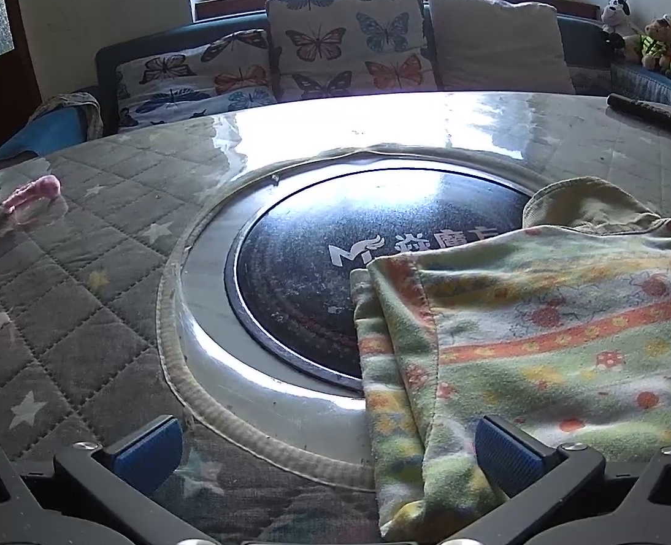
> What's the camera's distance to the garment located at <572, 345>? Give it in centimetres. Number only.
17.9
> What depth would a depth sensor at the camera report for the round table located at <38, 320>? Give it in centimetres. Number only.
24.1
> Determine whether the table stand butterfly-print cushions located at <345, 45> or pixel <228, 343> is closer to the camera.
pixel <228, 343>
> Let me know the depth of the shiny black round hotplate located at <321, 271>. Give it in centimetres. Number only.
26.6
